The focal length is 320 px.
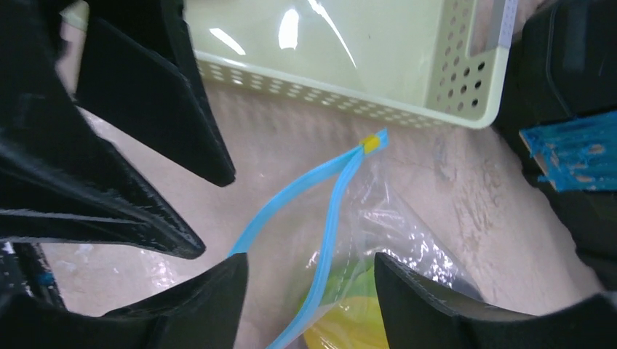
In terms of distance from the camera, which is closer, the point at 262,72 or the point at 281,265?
the point at 262,72

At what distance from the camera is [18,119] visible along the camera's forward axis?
0.201 ft

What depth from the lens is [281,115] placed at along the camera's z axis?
28.4 cm

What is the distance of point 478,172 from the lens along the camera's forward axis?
0.331 meters

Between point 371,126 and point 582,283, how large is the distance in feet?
1.041

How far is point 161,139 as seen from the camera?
0.144 m

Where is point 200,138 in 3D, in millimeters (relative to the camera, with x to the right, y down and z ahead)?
(-50, -18, 140)

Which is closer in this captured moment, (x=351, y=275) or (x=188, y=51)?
(x=188, y=51)

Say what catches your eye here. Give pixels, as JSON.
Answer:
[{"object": "pale green basket", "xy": [327, 81]}]

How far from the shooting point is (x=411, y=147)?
313 mm

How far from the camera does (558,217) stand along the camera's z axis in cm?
35.3

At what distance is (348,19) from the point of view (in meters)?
0.293

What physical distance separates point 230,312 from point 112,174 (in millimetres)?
51

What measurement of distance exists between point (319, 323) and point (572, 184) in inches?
9.13

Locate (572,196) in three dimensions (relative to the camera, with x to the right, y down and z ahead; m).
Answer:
(0.253, 0.018, 0.305)

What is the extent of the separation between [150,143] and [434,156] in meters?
0.262

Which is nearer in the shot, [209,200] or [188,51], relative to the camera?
[188,51]

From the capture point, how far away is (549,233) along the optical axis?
35.3cm
